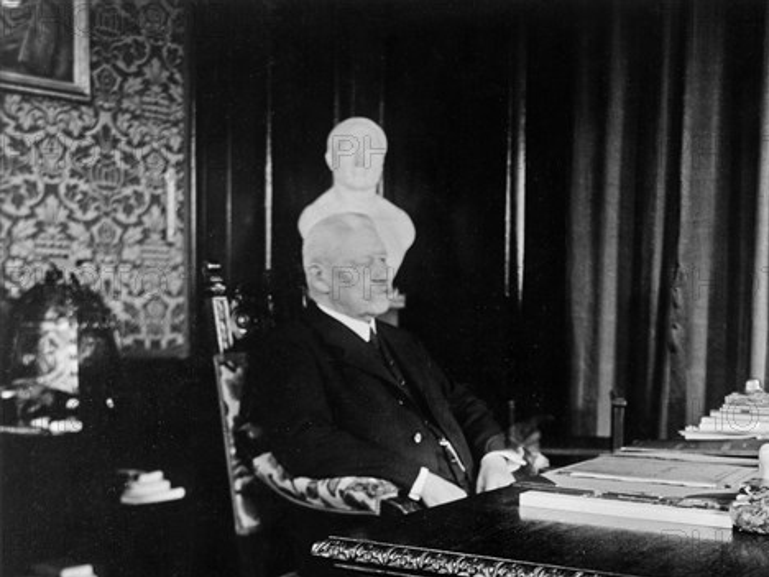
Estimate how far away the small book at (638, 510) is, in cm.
195.3
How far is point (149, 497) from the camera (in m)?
3.38
